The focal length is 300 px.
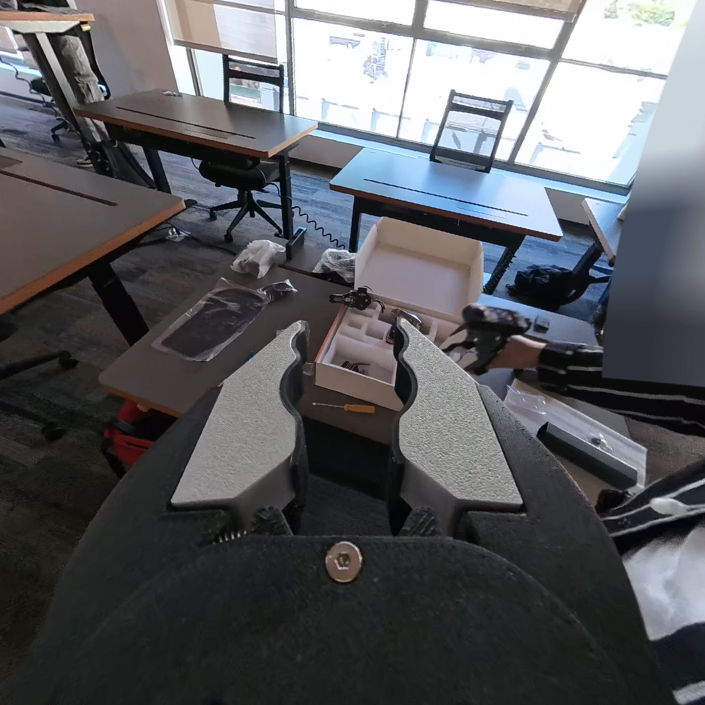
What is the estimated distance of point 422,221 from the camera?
5.558 feet

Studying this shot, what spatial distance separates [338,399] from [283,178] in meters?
1.847

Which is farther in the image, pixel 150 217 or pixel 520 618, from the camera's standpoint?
pixel 150 217

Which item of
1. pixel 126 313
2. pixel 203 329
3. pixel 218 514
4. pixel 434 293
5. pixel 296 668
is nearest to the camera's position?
pixel 296 668

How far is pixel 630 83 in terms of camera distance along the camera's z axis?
257.3 cm

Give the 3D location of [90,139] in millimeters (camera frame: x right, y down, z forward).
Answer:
(-1915, -1564, 2214)

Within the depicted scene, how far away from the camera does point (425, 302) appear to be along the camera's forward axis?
85.7 centimetres

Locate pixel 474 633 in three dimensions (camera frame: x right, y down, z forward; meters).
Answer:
(0.017, 0.039, 0.043)

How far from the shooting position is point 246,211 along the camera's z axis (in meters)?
2.371

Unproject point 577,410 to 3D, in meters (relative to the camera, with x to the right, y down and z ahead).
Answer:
(0.570, 0.145, 0.770)

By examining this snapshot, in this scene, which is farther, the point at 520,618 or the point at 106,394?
the point at 106,394

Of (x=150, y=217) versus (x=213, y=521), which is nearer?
(x=213, y=521)

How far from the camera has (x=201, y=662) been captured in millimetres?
41

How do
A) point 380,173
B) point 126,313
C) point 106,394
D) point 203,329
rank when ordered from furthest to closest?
point 380,173, point 106,394, point 126,313, point 203,329

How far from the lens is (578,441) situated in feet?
2.146

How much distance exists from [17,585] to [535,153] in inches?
179.44

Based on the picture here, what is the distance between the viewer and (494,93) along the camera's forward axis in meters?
2.843

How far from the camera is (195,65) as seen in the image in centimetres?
333.8

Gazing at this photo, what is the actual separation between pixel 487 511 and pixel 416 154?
3.935 meters

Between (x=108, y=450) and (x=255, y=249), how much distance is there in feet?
2.771

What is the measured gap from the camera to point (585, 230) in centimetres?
319.9

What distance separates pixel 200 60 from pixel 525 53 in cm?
331.1

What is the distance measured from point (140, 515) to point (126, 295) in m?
1.349
